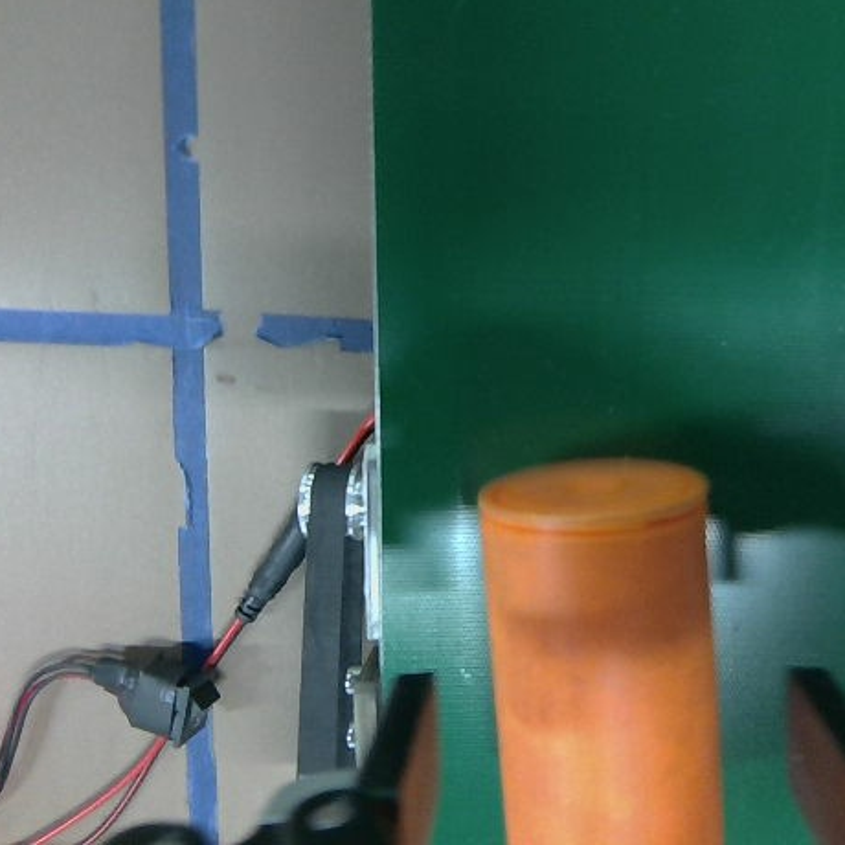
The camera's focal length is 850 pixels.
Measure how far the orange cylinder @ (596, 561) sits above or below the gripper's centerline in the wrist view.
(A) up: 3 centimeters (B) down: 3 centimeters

A

